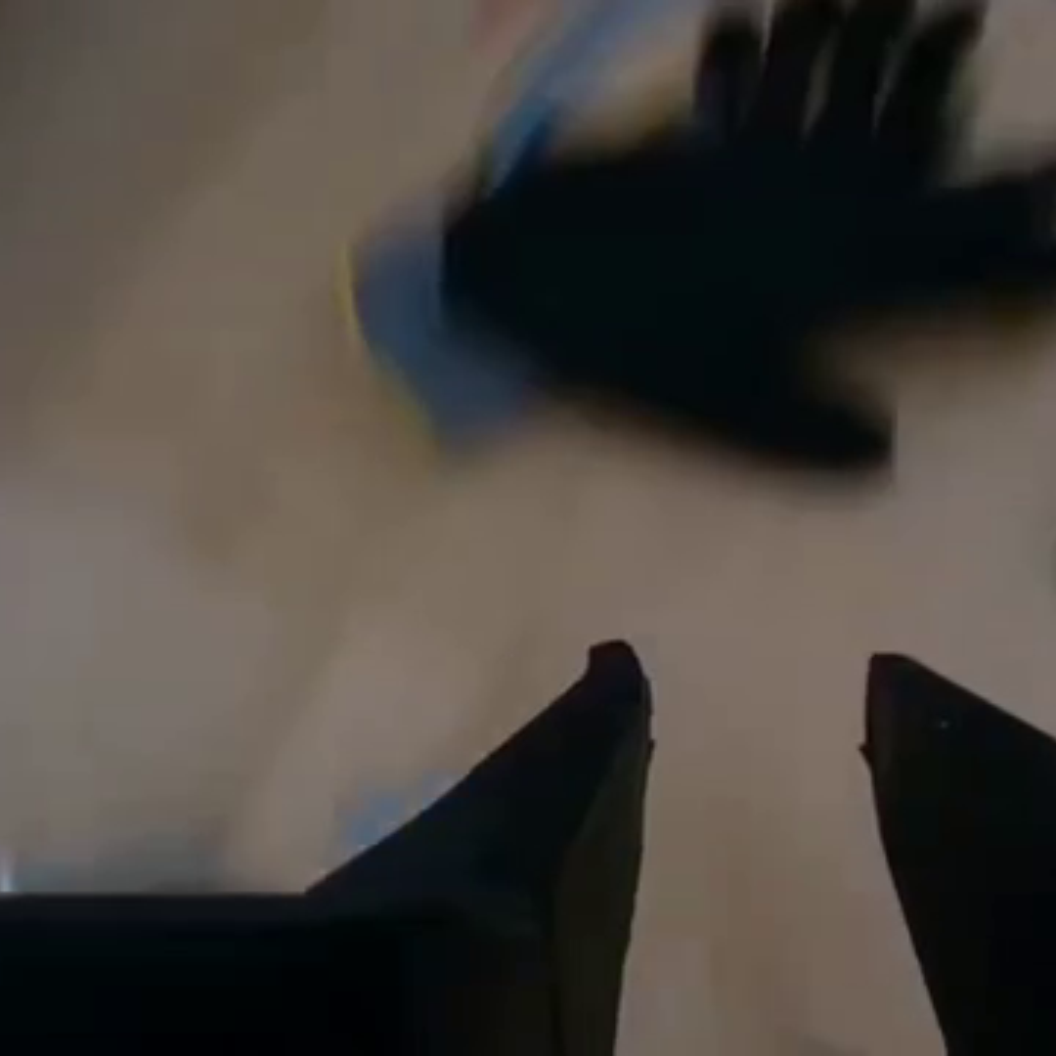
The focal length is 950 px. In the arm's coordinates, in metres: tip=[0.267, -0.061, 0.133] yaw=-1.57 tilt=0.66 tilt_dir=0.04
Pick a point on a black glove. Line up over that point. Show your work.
Black glove: pixel (661, 262)
Where the gripper would land: (724, 781)
Offset right in the image ~ -0.014 m
Offset up in the image ~ 0.135 m
Image right, in the arm's axes = (cos(yaw), sin(yaw)) = (cos(-1.57), sin(-1.57)) = (0.001, -1.000)
Image up, in the arm's axes = (-sin(yaw), cos(yaw)) = (1.000, 0.001)
Move = offset right * image right + offset up * image up = -0.014 * (0.001, -1.000) + 0.135 * (1.000, 0.001) = (0.135, 0.014) m
New position = tip + move = (0.267, -0.061) + (0.135, 0.014) = (0.402, -0.047) m
Length of the move = sqrt(0.135**2 + 0.014**2) = 0.136 m
Lined up before the move (within 0.02 m)? 0.136 >= 0.02, so no
